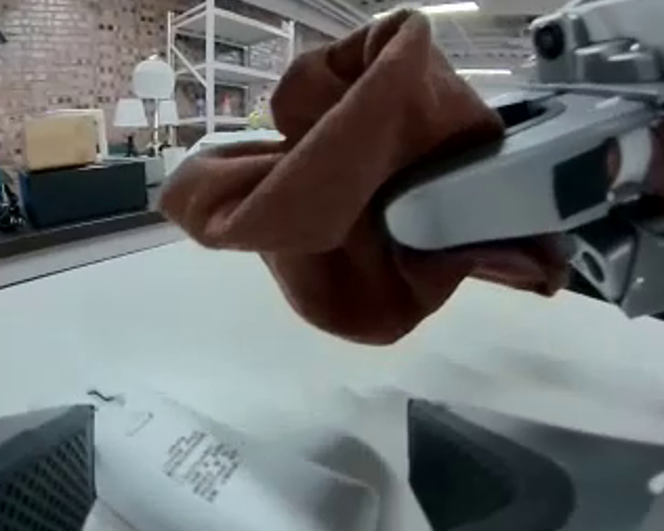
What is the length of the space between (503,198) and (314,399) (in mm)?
122

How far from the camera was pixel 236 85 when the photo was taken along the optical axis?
2789 mm

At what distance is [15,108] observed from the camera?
1357 mm

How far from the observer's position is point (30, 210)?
347 millimetres

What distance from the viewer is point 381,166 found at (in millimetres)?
109

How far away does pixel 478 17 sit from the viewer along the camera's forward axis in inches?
153.68

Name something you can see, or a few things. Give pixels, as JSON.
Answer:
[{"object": "white remote control", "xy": [230, 504]}]

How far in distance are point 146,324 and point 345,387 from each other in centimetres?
13.2

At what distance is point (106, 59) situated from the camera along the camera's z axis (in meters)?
1.78

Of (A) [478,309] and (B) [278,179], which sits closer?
(B) [278,179]

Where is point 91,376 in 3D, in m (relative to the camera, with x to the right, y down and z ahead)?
(-0.123, 0.061, 0.131)

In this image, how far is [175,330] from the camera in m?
0.18

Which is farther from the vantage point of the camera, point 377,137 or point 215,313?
point 215,313

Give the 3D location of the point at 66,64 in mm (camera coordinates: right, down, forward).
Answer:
(-1859, -1513, 1547)

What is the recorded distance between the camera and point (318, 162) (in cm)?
10.2

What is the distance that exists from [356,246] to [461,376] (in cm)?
11.2

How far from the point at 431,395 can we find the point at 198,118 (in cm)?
269.1

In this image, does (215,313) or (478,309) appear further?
(478,309)
